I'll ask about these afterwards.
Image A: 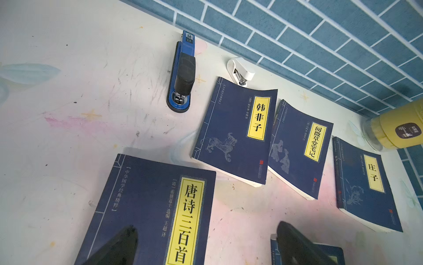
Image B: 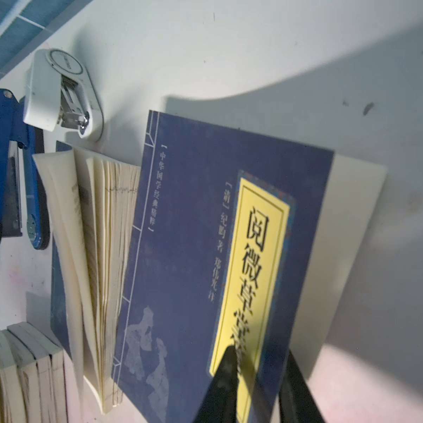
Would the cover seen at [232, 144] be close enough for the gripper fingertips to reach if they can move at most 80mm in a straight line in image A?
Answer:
Nope
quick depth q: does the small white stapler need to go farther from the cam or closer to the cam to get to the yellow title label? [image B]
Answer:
Closer
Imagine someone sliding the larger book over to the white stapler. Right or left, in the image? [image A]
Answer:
Right
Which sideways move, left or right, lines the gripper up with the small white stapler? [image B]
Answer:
Left
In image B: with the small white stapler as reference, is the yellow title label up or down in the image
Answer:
Down
